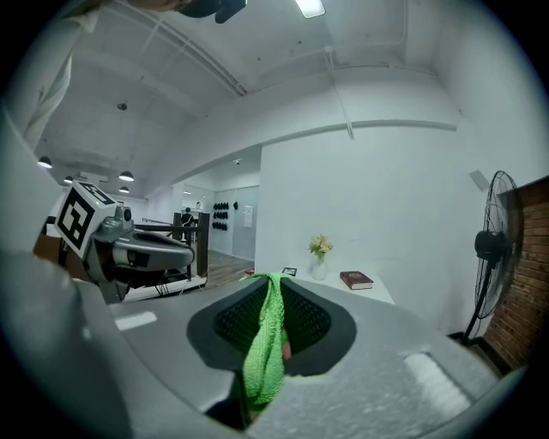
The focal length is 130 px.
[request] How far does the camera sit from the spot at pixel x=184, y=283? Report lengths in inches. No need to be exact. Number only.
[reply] 68
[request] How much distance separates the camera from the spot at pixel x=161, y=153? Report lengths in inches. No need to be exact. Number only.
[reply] 147
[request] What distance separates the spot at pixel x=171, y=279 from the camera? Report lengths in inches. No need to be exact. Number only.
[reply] 76
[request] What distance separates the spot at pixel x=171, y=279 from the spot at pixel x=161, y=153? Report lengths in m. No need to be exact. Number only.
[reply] 4.67
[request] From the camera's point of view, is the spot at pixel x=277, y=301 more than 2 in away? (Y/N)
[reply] Y
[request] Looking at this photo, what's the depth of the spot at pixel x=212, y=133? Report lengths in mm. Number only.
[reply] 2107
